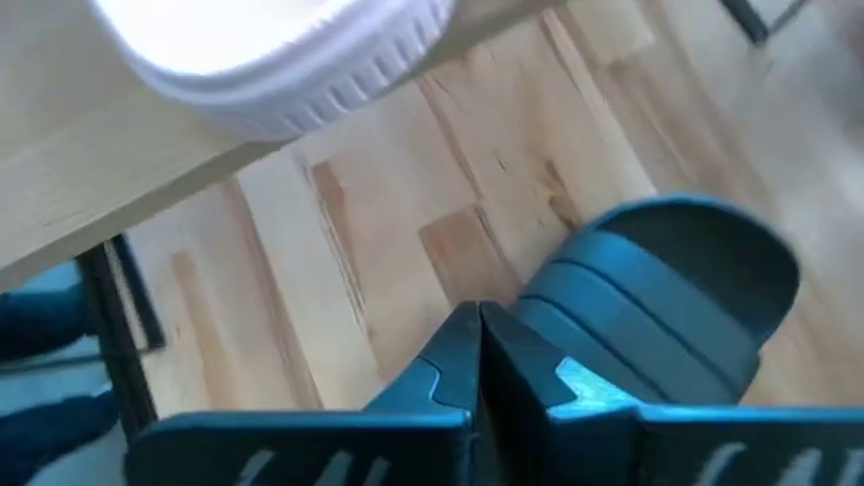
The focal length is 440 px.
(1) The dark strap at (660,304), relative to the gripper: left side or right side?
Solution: right
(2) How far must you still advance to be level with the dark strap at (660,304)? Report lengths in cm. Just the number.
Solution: 6.5
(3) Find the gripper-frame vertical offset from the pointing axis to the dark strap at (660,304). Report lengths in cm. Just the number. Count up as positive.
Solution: -3.1
